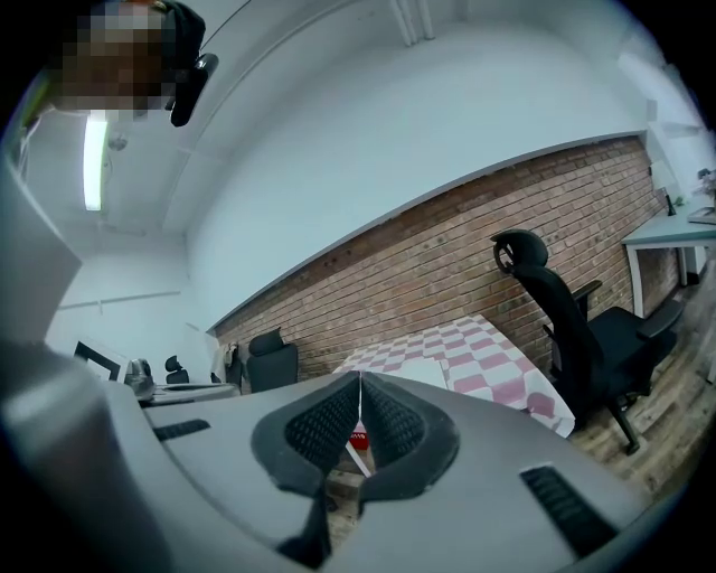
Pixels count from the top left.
Tell me how far into the scene the spot at (347, 199) sits, measured from the camera. Report lengths in centimetres. Leave out the unit.
91.6
Is the spot at (324, 287) more distant from the camera than 280 centimetres?
No
For the spot at (443, 417) and the spot at (367, 400), which is farther from the camera?
spot at (367, 400)
Is the spot at (331, 336) less than 60 centimetres out from the lens?
No
Compute the depth of the spot at (270, 272) in camera coordinates. Report lengths in centimetres. Leave out the unit.
121.2
Next, the distance between the spot at (443, 417) and the spot at (331, 336). Report lengths in centimetres. Leave out the unit.
120.5
From where this photo was taken, how far away is the spot at (358, 168)? Report lengths in centimetres. Leave out the unit.
87.1
